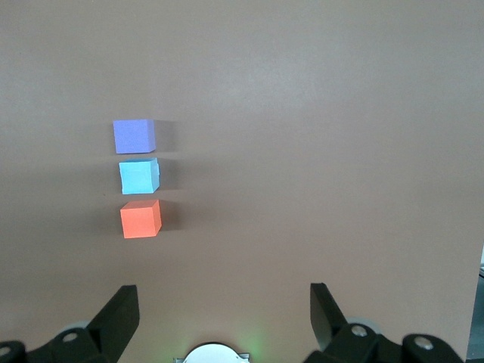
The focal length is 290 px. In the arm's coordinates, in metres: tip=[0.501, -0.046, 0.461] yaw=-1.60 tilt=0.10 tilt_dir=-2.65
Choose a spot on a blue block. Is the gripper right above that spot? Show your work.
Blue block: pixel (133, 134)
Where the gripper would land: (225, 166)
Error right in the image ≈ -0.164 m
Error up in the image ≈ 0.072 m
Image right, in the arm's axes = (cos(yaw), sin(yaw)) = (cos(-1.60), sin(-1.60)) = (-0.029, -1.000)
Image up, in the arm's axes = (-sin(yaw), cos(yaw)) = (1.000, -0.029)
Move = error right × image right + error up × image up = -0.164 × (-0.029, -1.000) + 0.072 × (1.000, -0.029) = (0.077, 0.162) m
New position = tip + move = (0.501, -0.046) + (0.077, 0.162) = (0.578, 0.116) m
Length of the move = √(0.077² + 0.162²) = 0.179 m
Lined up (within 0.02 m)? 0.179 ≥ 0.02, so no
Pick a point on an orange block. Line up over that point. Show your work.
Orange block: pixel (140, 215)
Where the gripper would land: (225, 166)
Error right in the image ≈ -0.166 m
Error up in the image ≈ -0.082 m
Image right, in the arm's axes = (cos(yaw), sin(yaw)) = (cos(-1.60), sin(-1.60)) = (-0.029, -1.000)
Image up, in the arm's axes = (-sin(yaw), cos(yaw)) = (1.000, -0.029)
Move = error right × image right + error up × image up = -0.166 × (-0.029, -1.000) + (-0.082) × (1.000, -0.029) = (-0.077, 0.168) m
New position = tip + move = (0.501, -0.046) + (-0.077, 0.168) = (0.424, 0.122) m
Length of the move = √((-0.077)² + 0.168²) = 0.185 m
Lined up before moving (within 0.02 m)? 0.185 ≥ 0.02, so no
